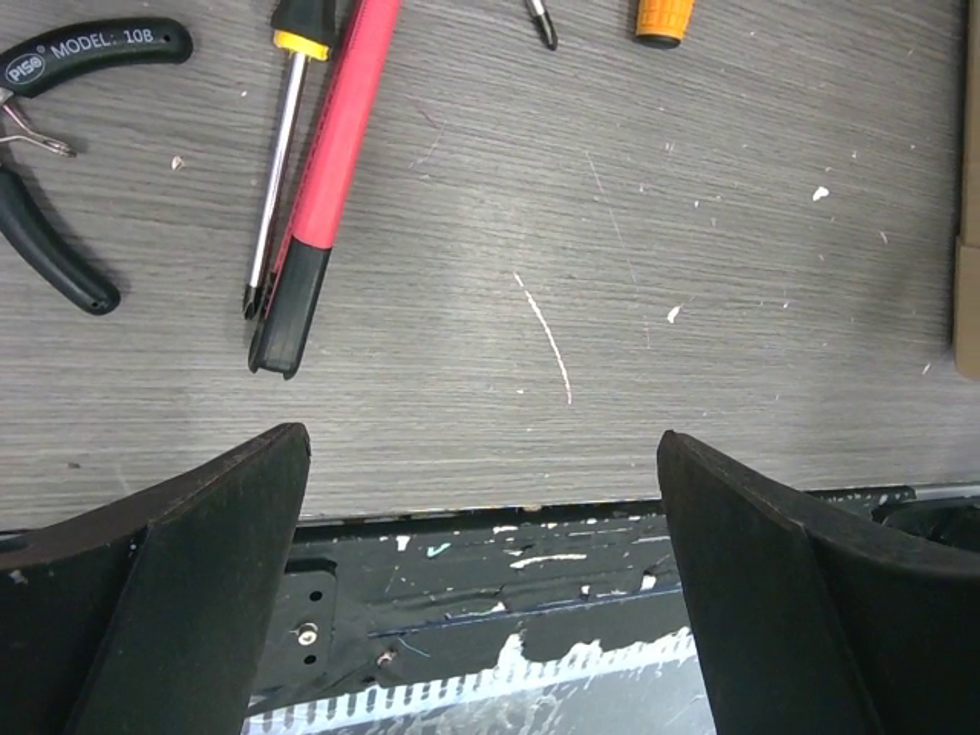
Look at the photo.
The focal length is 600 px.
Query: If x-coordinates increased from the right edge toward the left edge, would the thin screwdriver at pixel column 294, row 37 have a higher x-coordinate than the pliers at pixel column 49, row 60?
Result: no
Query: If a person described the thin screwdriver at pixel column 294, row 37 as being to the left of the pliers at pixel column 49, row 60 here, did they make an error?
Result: yes
